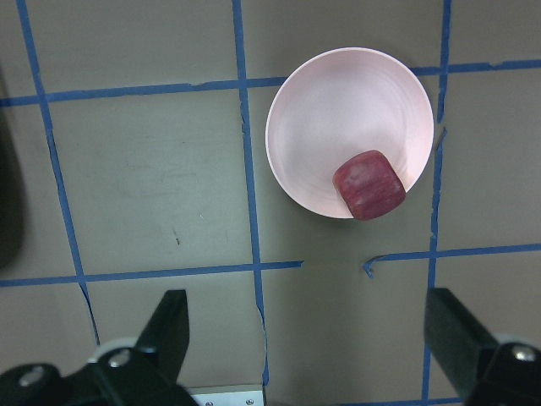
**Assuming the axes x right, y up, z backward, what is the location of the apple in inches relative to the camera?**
(3.9, 0.7, -16.9)

